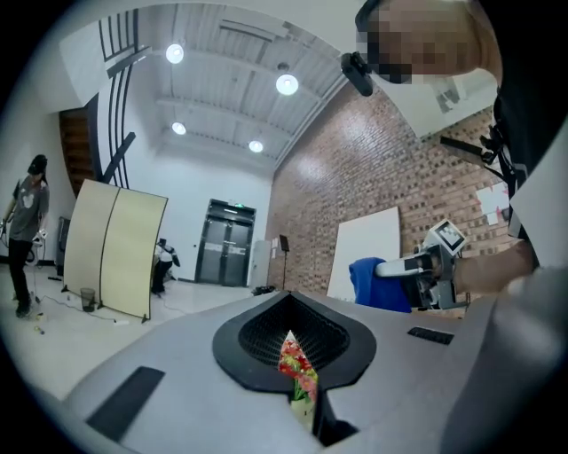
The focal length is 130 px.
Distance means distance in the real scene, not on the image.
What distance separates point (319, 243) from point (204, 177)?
4.970 meters

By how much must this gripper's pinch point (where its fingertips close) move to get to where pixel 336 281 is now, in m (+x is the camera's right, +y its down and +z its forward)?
(0.628, 0.658, 1.484)

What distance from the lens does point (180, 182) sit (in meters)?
4.126

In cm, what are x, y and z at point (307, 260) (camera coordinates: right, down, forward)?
(39.9, 67.2, 258.4)

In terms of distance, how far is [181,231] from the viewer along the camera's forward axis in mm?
3981

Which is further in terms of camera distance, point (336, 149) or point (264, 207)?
point (264, 207)

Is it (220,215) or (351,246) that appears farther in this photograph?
(220,215)

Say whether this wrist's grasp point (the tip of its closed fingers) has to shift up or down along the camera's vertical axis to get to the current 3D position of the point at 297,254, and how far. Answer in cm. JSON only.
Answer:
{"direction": "down", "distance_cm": 57.0}

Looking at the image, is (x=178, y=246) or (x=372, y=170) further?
(x=178, y=246)

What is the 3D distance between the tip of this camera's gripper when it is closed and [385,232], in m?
1.544

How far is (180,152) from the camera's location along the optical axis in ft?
13.705

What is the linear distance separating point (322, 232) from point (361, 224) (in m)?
0.842

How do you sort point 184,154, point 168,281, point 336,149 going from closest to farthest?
1. point 336,149
2. point 168,281
3. point 184,154

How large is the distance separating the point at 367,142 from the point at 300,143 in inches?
116.66

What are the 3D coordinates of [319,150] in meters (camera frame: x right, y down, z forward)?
(0.775, -1.867, 2.974)

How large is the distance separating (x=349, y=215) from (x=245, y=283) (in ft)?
15.072

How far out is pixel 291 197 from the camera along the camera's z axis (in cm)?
385.4

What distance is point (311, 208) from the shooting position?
2819 mm

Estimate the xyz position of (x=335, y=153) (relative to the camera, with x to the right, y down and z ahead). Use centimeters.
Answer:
(96.8, -145.0, 239.5)

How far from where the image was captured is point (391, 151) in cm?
134.0

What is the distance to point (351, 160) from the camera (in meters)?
2.006

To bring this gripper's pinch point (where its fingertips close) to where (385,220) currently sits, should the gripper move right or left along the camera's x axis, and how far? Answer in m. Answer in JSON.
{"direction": "right", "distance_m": 1.083}

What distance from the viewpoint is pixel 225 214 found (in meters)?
4.929

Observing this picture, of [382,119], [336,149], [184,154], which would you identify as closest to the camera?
[382,119]

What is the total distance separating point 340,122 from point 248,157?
14.536ft

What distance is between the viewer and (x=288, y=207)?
3.897 m

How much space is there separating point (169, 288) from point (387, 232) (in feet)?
15.534
